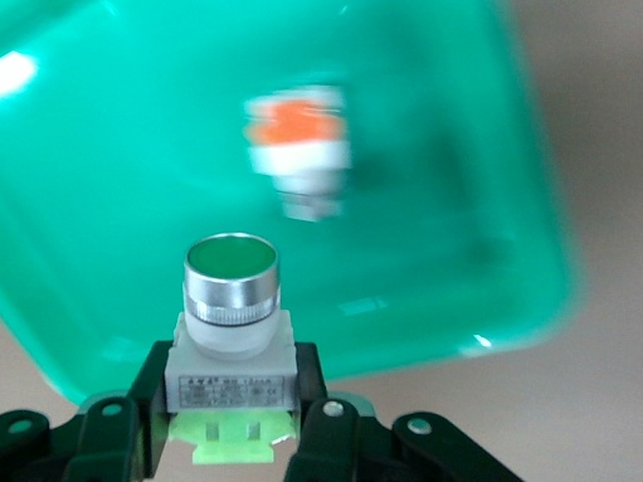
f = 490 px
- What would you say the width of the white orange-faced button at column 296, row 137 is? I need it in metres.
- 0.052 m.
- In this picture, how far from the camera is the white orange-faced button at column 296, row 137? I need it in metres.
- 0.231 m.
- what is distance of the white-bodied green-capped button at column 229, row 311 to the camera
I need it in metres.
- 0.128 m.
